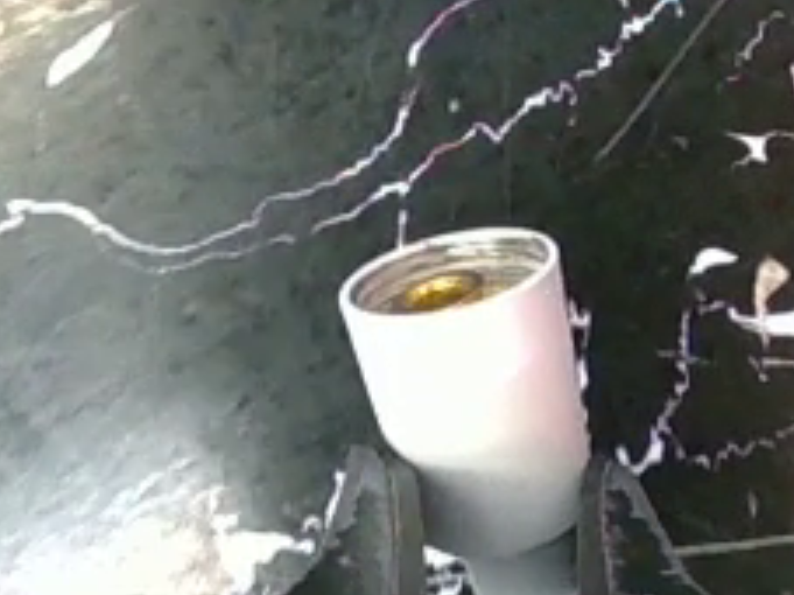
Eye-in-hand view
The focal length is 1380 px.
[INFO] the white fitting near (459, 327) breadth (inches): 0.8
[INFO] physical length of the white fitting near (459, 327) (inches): 1.3
